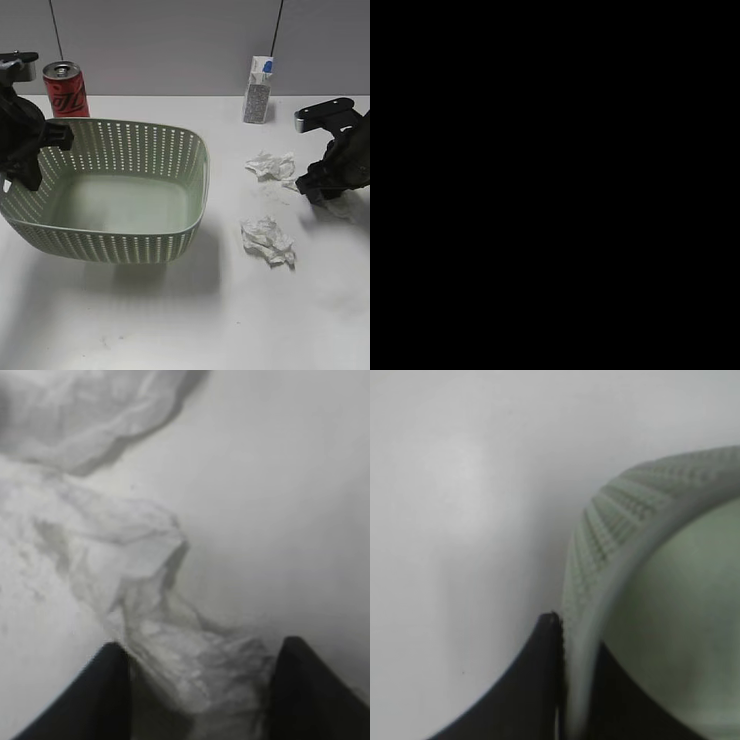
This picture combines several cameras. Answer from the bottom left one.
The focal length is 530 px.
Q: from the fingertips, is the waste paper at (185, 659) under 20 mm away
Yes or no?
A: yes
